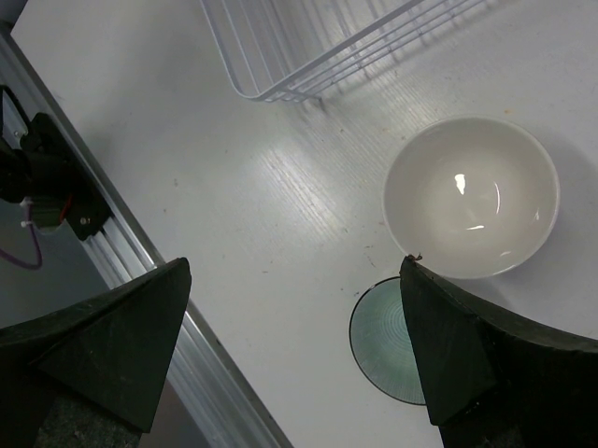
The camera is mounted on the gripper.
the rack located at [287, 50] forward separation from fingertips along the gripper's axis: 31.7 cm
measured fingertip distance to the cream bowl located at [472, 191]: 23.8 cm
the rack horizontal offset from tool tip: 1.9 cm to the left
